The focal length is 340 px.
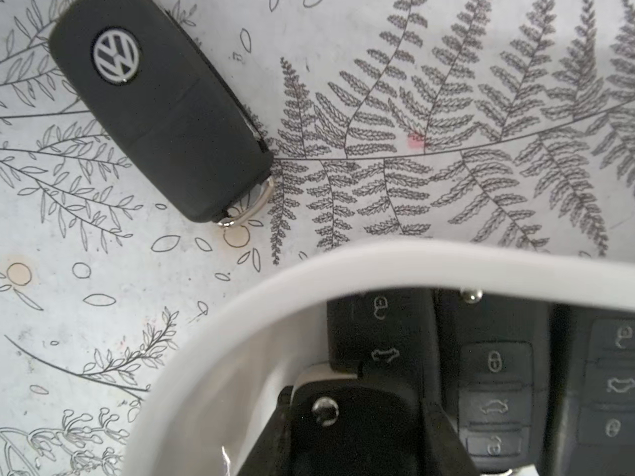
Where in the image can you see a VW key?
[159,97]

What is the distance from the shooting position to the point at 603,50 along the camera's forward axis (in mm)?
93

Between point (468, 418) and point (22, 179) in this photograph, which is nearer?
point (468, 418)

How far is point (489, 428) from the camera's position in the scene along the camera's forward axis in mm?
100

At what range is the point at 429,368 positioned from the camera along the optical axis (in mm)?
97

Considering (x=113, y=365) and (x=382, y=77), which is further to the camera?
(x=113, y=365)

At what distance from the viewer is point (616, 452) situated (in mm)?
96

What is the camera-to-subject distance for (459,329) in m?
0.10

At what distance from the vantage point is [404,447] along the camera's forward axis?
0.08 meters

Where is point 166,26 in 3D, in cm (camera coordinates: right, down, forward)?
(-4.0, -5.3, 9.3)

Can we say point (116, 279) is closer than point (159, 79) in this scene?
No

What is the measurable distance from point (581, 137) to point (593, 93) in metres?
0.01

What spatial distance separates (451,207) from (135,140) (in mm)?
96

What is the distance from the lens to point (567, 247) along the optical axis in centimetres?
10.5

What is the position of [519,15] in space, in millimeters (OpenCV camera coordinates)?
(61, -63, 94)

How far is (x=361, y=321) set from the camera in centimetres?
9.7

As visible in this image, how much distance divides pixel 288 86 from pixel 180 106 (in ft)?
0.11

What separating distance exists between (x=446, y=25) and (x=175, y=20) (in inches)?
3.22
